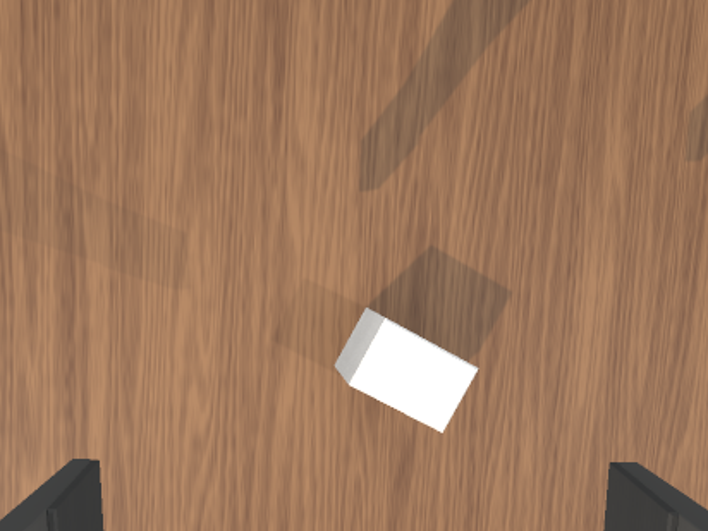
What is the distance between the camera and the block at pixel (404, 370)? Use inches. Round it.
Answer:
I'd say 8 inches.
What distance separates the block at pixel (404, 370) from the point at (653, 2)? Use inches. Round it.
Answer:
Just about 7 inches.
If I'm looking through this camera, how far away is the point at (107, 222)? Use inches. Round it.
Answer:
The camera is 8 inches from the point at (107, 222).
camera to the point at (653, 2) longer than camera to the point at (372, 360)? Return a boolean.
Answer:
true
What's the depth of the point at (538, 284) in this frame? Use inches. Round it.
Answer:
It's roughly 9 inches from the lens.
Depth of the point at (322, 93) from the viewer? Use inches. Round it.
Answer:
Maybe 9 inches.
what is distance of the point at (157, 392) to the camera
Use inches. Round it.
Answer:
8 inches from the camera.
